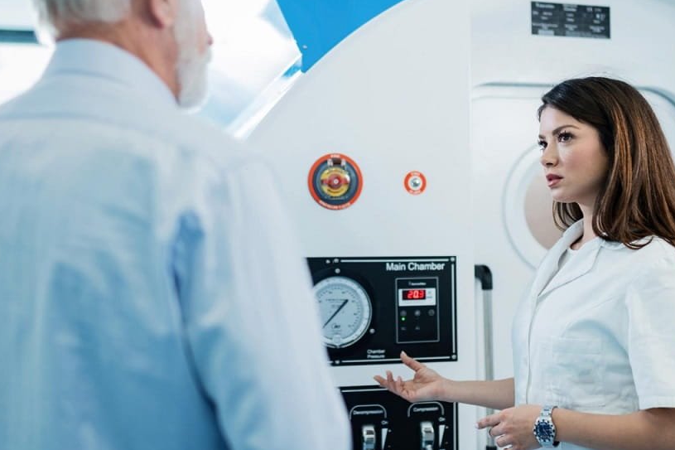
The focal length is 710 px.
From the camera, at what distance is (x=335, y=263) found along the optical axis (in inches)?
68.7

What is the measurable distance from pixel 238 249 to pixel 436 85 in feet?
3.75

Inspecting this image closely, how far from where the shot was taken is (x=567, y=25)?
2.09 m

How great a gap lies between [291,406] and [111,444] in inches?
8.3

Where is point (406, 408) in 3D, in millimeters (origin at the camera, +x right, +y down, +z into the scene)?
(173, 462, 1760)

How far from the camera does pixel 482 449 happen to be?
2.07 m

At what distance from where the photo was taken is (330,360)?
1742 millimetres

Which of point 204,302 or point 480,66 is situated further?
point 480,66

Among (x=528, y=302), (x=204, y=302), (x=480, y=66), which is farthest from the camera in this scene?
(x=480, y=66)

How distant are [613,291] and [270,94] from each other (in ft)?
6.33

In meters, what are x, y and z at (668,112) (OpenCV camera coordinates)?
(1.06, -0.36, 2.21)

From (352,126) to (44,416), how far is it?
1.13 meters

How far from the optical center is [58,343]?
0.76 meters

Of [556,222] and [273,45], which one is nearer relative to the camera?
[556,222]

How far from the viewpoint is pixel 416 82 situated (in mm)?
1767

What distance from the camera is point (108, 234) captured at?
76cm

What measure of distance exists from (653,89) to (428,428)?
128 cm

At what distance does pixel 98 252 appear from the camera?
76 cm

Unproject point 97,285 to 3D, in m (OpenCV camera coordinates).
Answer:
(-0.25, 0.06, 0.76)

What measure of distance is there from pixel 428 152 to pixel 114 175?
112 centimetres

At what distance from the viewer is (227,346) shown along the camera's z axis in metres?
0.74

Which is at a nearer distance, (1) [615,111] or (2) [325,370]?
(2) [325,370]

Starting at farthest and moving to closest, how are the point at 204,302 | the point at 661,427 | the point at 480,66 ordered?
the point at 480,66, the point at 661,427, the point at 204,302
